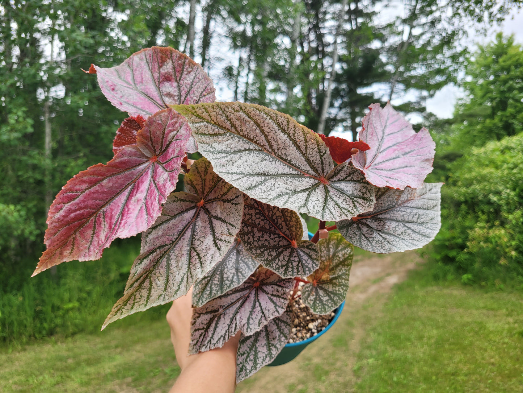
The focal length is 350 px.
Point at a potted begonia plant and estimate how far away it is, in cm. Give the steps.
Pixel: (237, 203)
Opposite edges: (62, 191), (438, 222)
Size in the image = √((438 - 62)² + (222 - 191)²) = 377 px
Actual size ≈ 26.7 cm
Distance from the camera = focal length · actual size / size in the image = 350 · 26.7 / 377 = 24.8 cm
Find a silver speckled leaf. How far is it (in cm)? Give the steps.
Pixel: (276, 160)
Opposite edges: (174, 105), (368, 209)
Size in the image = √((368 - 174)² + (209 - 105)²) = 220 px
Actual size ≈ 13.9 cm
Distance from the camera = focal length · actual size / size in the image = 350 · 13.9 / 220 = 22.1 cm
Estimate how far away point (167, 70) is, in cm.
27.7
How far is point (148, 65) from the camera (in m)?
0.277
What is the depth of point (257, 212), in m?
0.271
